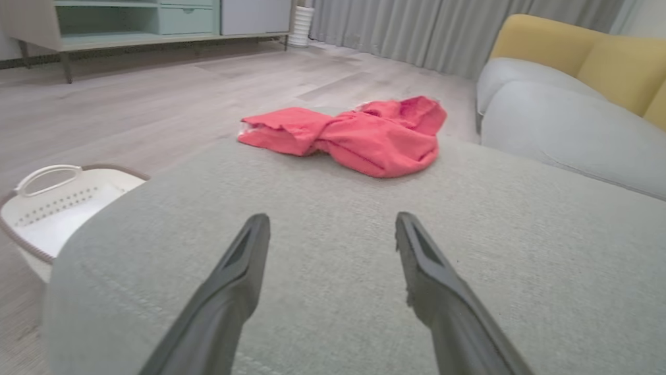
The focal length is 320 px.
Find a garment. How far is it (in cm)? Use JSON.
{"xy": [357, 134], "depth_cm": 33.6}
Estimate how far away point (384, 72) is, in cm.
288.8
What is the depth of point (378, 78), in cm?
259.2
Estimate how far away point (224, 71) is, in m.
1.995
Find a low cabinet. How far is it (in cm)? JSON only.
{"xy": [139, 1], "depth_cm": 159.1}
